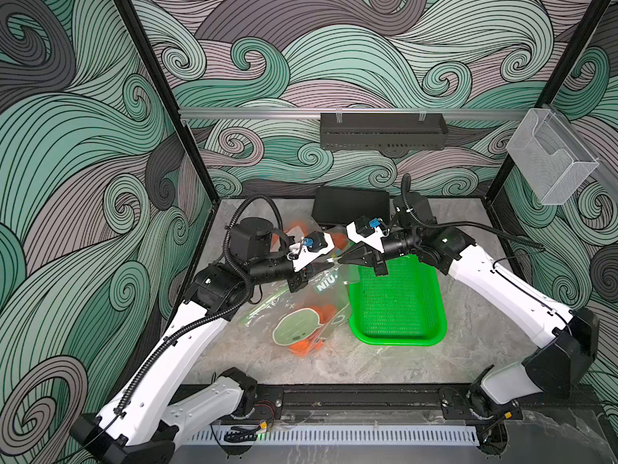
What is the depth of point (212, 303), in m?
0.438
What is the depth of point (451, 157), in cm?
113.0
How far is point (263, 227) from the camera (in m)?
0.497
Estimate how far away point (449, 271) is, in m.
0.538
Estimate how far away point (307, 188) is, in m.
1.234
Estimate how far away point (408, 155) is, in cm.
113.1
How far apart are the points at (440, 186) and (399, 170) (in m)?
0.203
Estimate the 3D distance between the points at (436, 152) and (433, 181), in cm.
14.4
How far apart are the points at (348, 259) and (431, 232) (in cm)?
18.5
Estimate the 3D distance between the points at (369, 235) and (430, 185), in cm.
77.7
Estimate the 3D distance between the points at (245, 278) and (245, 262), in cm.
2.7
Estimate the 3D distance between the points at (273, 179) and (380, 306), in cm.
67.9
